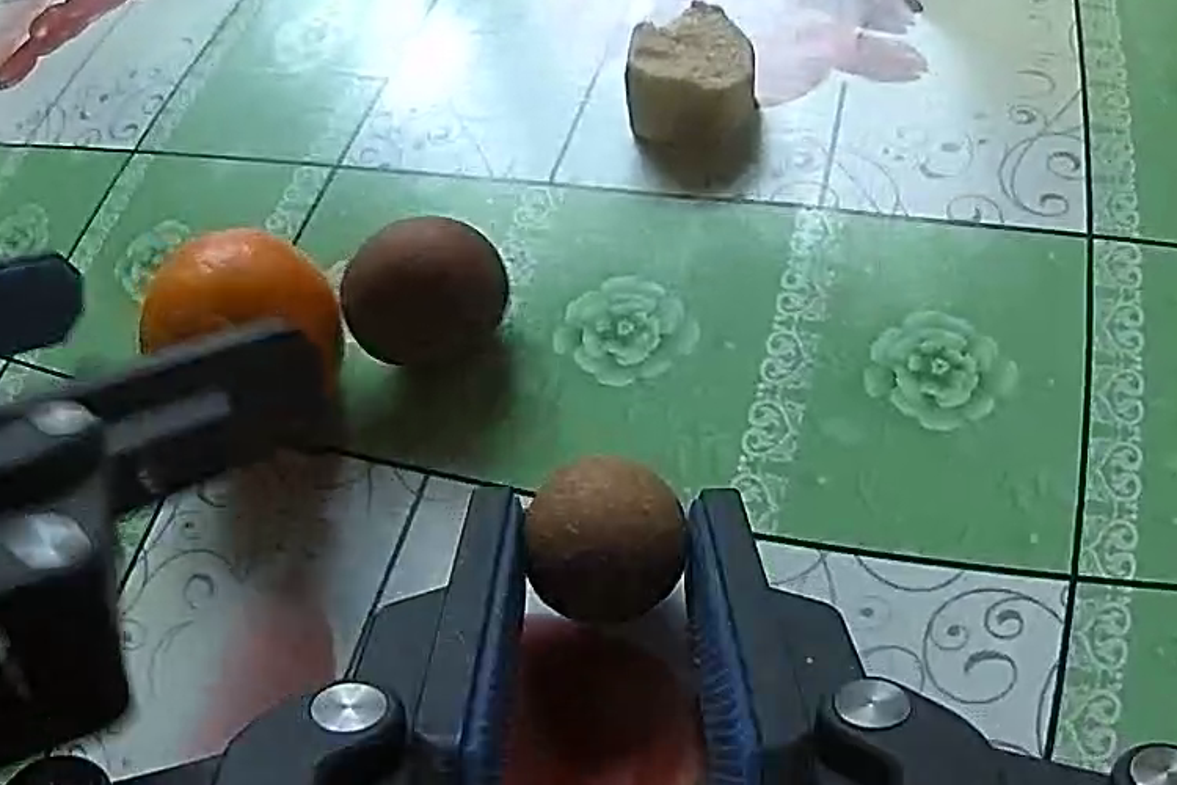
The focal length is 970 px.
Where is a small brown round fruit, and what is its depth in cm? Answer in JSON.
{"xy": [598, 525], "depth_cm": 11.2}
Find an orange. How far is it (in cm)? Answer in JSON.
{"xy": [225, 277], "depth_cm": 14.5}
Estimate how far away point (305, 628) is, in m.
0.135
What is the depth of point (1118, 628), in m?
0.108
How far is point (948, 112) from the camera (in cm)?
16.7
